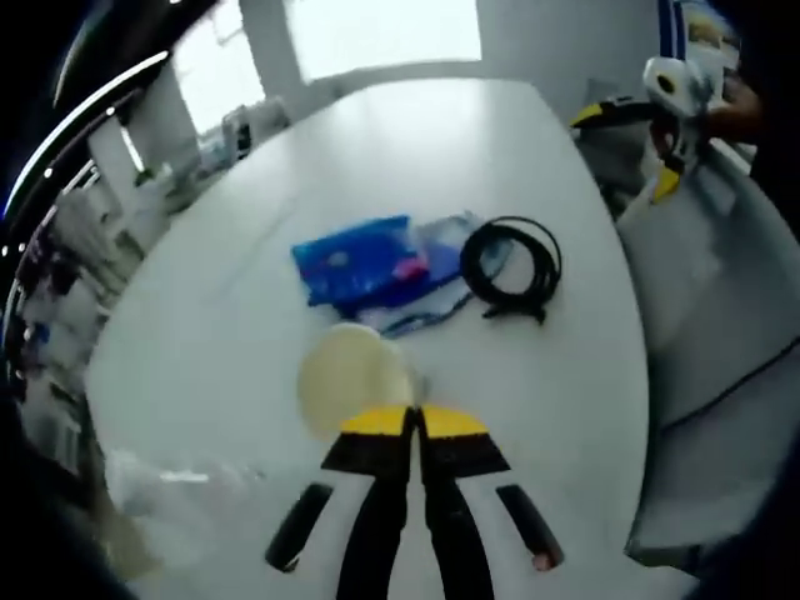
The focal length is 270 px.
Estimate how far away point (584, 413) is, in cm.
18.0
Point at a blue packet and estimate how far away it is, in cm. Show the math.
Pixel: (348, 265)
Edges: (303, 281), (415, 245)
Size in pixels = √((415 − 303)² + (281 − 245)²) = 118 px
Physical size ≈ 12.2 cm
Depth = focal length × physical size / size in pixels = 270 × 12.2 / 118 = 27.9 cm
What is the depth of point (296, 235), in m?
0.39
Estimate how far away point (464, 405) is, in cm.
20.7
